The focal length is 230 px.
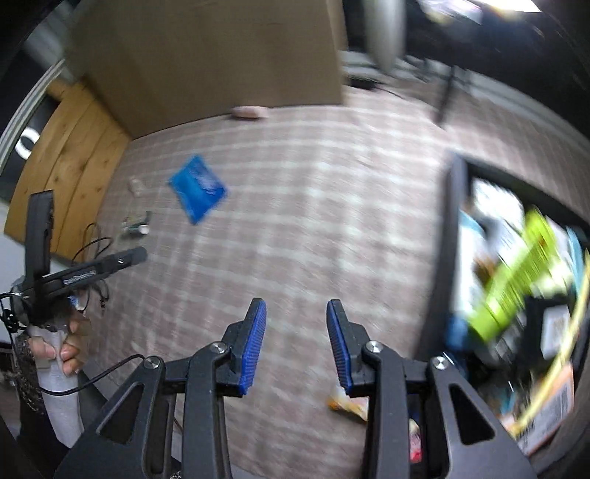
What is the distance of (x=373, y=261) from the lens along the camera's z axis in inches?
9.19

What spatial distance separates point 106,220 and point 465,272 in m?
0.642

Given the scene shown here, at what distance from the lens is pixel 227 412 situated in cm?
22.1

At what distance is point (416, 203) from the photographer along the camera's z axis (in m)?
0.237

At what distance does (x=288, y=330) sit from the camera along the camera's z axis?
235 mm

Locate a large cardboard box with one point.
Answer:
[206, 55]

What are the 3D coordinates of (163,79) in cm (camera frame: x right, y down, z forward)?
(-24.7, -31.4, 28.4)

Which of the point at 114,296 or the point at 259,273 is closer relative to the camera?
the point at 259,273

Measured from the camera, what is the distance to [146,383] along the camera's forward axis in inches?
2.04

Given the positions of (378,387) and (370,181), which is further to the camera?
(370,181)

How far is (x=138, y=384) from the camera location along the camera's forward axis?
0.051 meters

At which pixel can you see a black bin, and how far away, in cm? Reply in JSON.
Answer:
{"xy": [453, 228], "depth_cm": 19.6}

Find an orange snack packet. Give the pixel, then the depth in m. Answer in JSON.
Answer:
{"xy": [350, 401], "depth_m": 0.195}

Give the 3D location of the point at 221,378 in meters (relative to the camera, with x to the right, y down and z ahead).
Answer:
(-0.025, 0.044, 0.064)

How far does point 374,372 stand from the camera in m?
0.066

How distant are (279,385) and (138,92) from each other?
0.581 metres

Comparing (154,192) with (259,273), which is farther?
(154,192)

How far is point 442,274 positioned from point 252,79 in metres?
0.378

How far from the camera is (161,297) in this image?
289 mm

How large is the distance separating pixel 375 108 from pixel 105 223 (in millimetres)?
591
